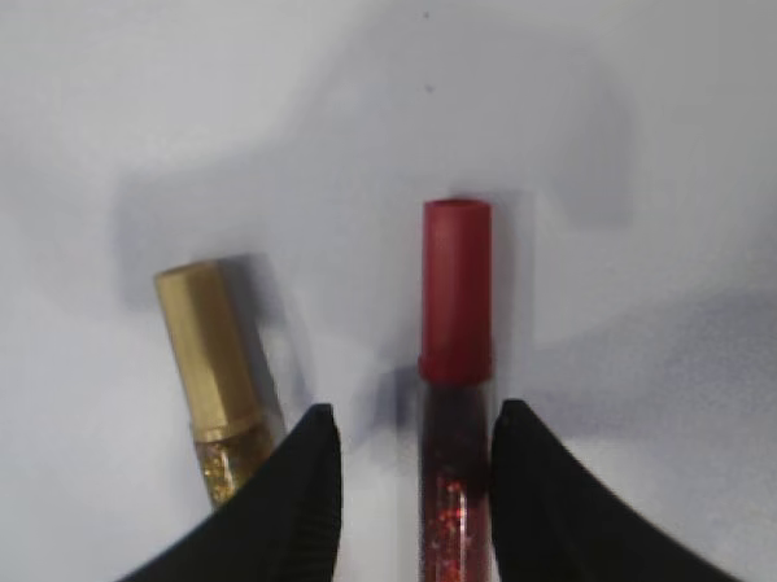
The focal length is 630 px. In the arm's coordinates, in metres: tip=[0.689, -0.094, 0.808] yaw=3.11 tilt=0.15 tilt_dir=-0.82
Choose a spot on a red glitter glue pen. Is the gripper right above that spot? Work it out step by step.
Red glitter glue pen: pixel (454, 390)
Spot straight below the gripper: (411, 420)
Gap right in the picture ≈ 0.009 m
Gap up in the picture ≈ 0.009 m
Picture right, in the arm's axes = (cos(yaw), sin(yaw)) = (cos(3.11), sin(3.11)) = (-1.000, 0.032)
Picture up, in the arm's axes = (-sin(yaw), cos(yaw)) = (-0.032, -1.000)
Move = gap right · picture right + gap up · picture up = 0.009 · (-1.000, 0.032) + 0.009 · (-0.032, -1.000) = (-0.009, -0.009) m
Goal = tip + move = (0.689, -0.094) + (-0.009, -0.009) = (0.680, -0.103) m
Length of the move = √((-0.009)² + (-0.009)²) = 0.013 m
Lined up (within 0.02 m)? 0.013 < 0.02, so yes
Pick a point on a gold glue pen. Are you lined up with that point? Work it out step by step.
Gold glue pen: pixel (218, 376)
Spot straight below the gripper: (411, 420)
Gap right in the picture ≈ -0.035 m
Gap up in the picture ≈ 0.009 m
Picture right, in the arm's axes = (cos(yaw), sin(yaw)) = (cos(3.11), sin(3.11)) = (-1.000, 0.032)
Picture up, in the arm's axes = (-sin(yaw), cos(yaw)) = (-0.032, -1.000)
Move = gap right · picture right + gap up · picture up = -0.035 · (-1.000, 0.032) + 0.009 · (-0.032, -1.000) = (0.035, -0.010) m
Goal = tip + move = (0.689, -0.094) + (0.035, -0.010) = (0.724, -0.104) m
Length of the move = √(0.035² + (-0.010)²) = 0.036 m
Lined up (within 0.02 m)? 0.036 ≥ 0.02, so no
